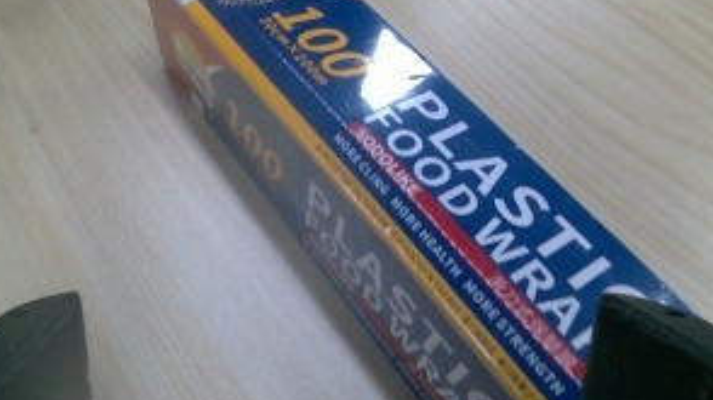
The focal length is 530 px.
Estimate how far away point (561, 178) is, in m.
0.202
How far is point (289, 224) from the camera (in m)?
0.191
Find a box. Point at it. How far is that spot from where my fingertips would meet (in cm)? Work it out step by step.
Where the fingertips would meet: pixel (327, 309), depth ≈ 11.2 cm
Box: pixel (469, 260), depth ≈ 12.7 cm
Forward = object depth − fingertip depth = 12.7 − 11.2 = 1.5 cm
Right of the fingertips ≈ 3.6 cm
Down from the fingertips ≈ -1.1 cm
Distance = √(forward² + right² + down²) = √(1.5² + 3.6² + (-1.1)²) = 4.1 cm
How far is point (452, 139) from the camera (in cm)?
14.5
